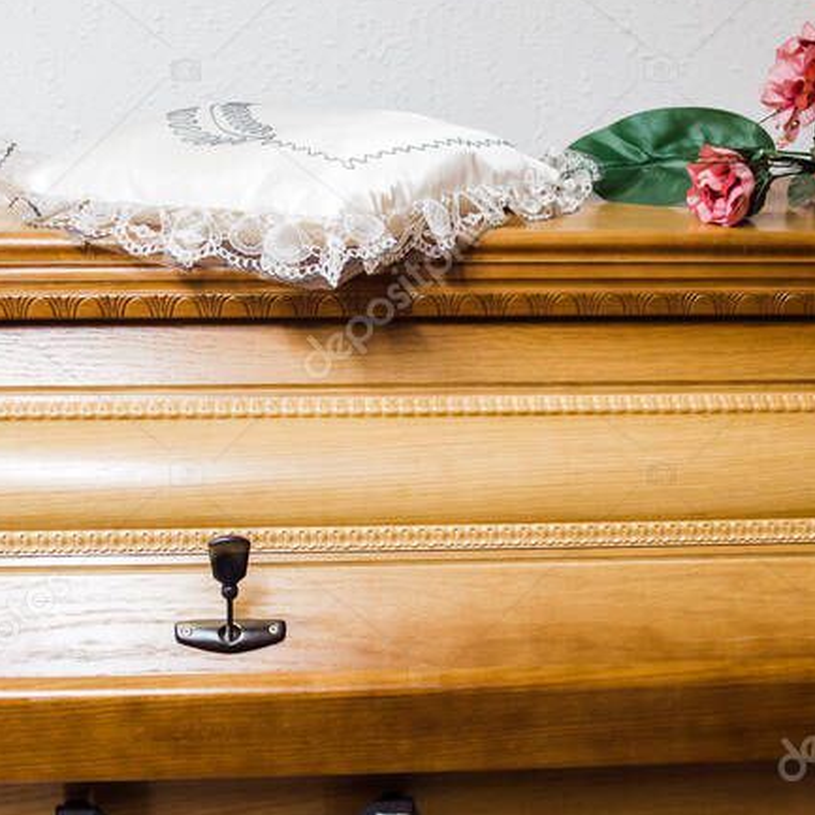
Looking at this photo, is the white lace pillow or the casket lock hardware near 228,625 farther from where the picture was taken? The white lace pillow.
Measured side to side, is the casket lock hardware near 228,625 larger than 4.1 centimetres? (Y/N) Y.
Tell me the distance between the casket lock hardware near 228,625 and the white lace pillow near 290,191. 29.6 centimetres.
